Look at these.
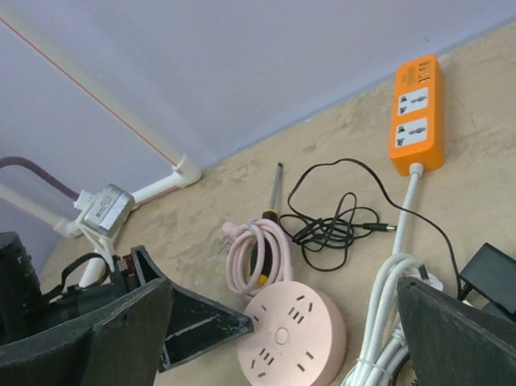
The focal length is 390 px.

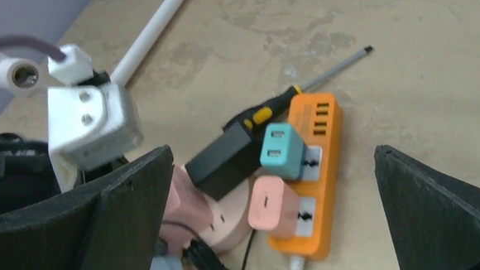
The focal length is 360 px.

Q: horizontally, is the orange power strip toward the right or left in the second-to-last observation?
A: Right
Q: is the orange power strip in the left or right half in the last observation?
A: Right
